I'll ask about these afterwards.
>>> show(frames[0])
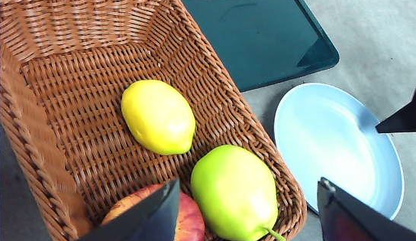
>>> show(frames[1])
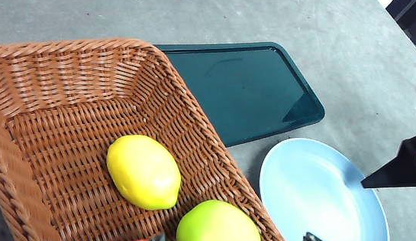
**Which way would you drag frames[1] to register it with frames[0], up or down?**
Up

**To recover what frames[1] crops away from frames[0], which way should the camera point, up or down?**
Down

